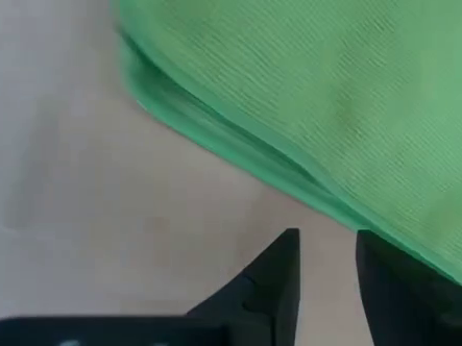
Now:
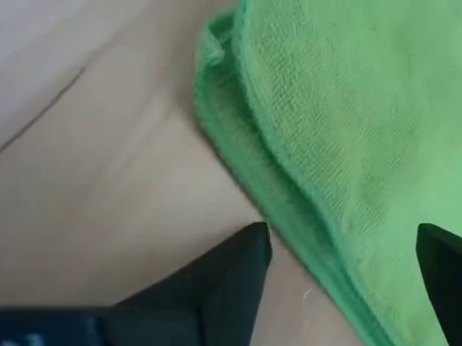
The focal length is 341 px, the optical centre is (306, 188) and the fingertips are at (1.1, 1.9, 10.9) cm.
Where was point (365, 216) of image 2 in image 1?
[344, 137]
